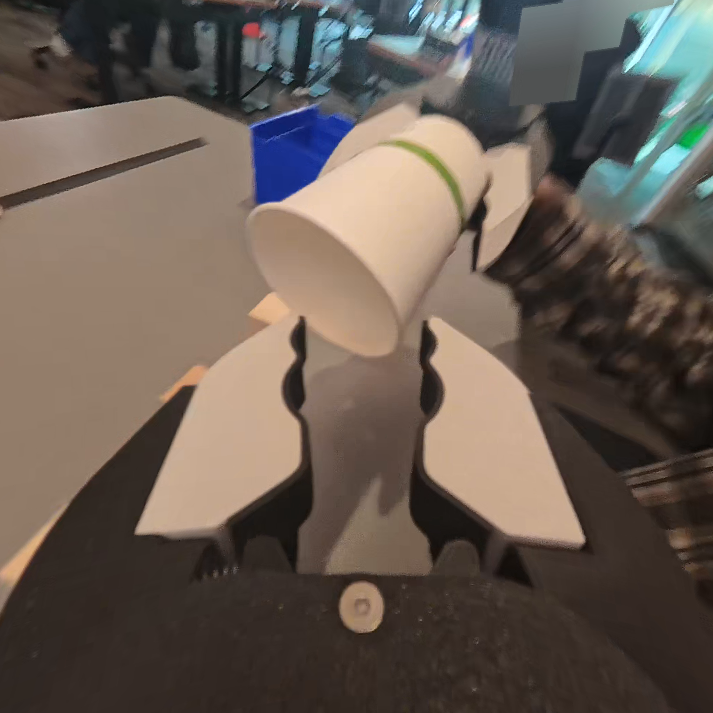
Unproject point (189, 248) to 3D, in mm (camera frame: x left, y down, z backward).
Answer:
(194, -127, -441)

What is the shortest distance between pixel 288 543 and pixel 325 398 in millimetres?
128

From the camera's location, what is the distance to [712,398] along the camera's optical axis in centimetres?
33.4

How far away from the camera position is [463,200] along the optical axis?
0.599 ft

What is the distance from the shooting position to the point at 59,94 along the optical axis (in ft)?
7.46

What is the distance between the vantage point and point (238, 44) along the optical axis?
2.77 meters

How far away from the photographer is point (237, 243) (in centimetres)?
47.2

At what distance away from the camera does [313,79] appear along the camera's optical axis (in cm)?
372.1

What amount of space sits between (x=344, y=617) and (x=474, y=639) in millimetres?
16

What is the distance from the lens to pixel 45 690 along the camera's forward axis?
0.05m

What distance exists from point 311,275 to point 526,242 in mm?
218

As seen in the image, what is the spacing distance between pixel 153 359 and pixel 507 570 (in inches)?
13.08

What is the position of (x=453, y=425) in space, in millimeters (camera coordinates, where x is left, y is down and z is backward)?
(-21, 15, -82)

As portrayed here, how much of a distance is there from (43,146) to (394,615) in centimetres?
69.5

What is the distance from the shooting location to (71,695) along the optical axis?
4.3 cm

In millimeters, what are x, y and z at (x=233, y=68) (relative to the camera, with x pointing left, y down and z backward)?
(937, -2204, -2846)

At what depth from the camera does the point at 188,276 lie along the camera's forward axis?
0.41 metres

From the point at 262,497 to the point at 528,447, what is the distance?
5.3 cm

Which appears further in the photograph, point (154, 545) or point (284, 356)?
point (284, 356)
